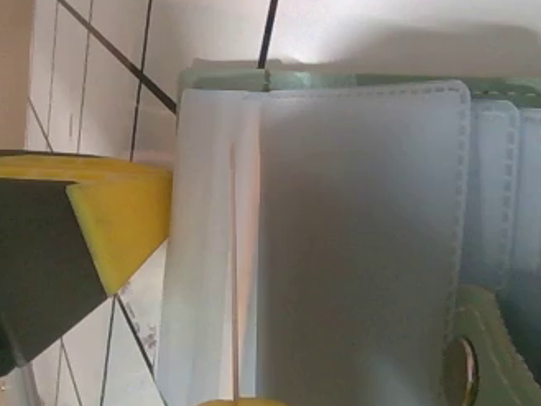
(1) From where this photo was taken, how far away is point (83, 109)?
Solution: The camera is 35.2 centimetres from point (83, 109).
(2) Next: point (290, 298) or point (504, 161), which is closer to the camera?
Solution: Point (504, 161) is closer.
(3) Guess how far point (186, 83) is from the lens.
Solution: The camera is 21.0 centimetres from point (186, 83).
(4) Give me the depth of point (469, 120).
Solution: It's roughly 9.1 centimetres from the lens.
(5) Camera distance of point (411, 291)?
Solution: The camera is 9.9 centimetres from point (411, 291).
